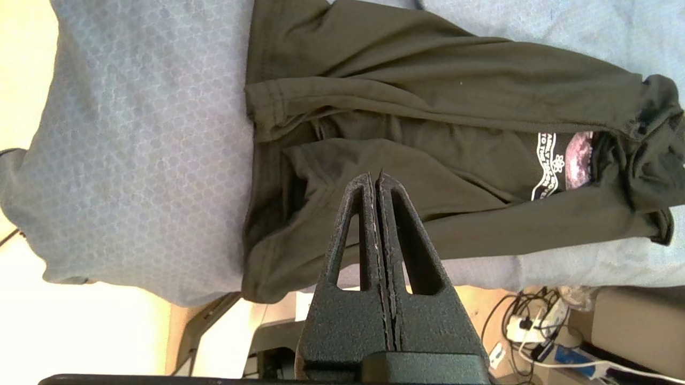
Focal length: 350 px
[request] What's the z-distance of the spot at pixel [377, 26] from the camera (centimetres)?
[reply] 26.8 centimetres
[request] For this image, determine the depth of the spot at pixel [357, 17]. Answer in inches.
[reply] 10.3 inches
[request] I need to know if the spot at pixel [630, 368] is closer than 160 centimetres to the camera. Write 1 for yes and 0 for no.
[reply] 1
